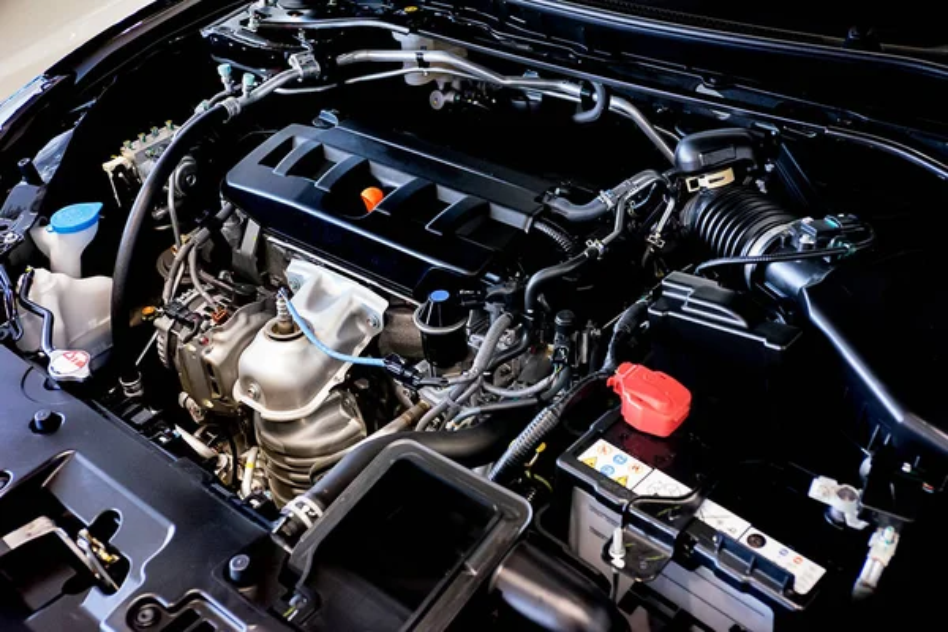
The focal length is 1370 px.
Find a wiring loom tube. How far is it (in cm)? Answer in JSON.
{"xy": [541, 428], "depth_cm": 145.1}
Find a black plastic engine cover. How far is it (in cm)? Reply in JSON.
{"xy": [408, 212], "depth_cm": 165.9}
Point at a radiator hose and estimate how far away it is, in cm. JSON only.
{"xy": [154, 198], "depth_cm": 180.9}
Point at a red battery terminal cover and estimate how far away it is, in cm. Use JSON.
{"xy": [650, 398], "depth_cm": 139.5}
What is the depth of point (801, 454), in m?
1.39
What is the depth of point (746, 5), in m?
1.60
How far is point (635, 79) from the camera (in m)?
1.65
